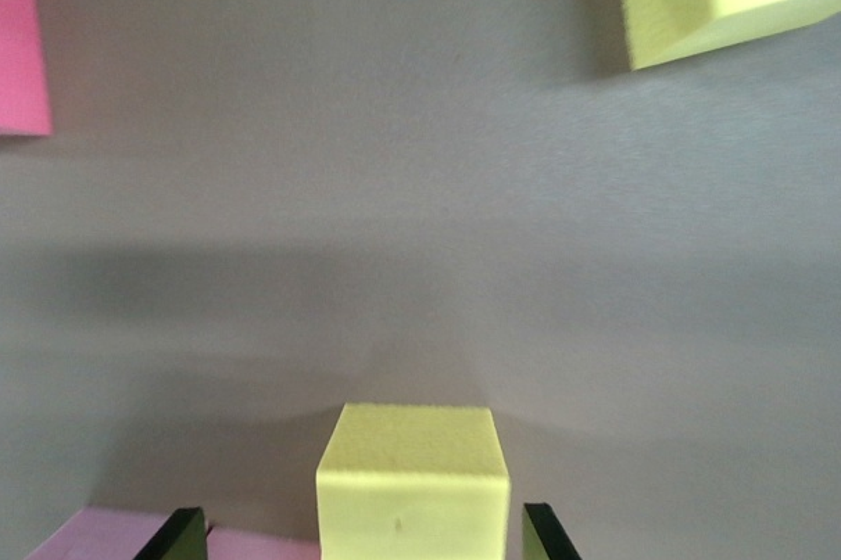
### In your own frame, how far and which ways do you need to move to touch the small matte yellow foam cube at pixel (414, 487)? Give it in meters.
right: 0.015, up: 0.009, back: 0.001

